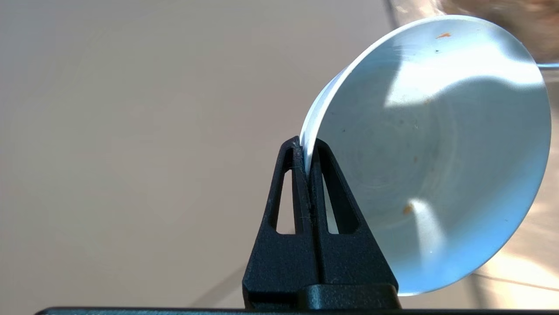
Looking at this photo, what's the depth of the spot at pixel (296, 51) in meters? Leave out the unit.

0.335

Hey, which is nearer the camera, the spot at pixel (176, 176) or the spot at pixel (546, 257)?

spot at pixel (176, 176)

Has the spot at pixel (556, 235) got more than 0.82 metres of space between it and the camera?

nope

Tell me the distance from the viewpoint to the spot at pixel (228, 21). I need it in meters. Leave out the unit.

0.279

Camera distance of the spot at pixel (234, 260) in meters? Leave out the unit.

0.245

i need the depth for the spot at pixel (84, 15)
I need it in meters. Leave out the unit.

0.200

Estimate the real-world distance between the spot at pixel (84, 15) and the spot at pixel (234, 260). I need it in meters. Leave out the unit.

0.217

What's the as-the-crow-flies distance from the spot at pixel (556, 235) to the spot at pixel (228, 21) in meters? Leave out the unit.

0.620

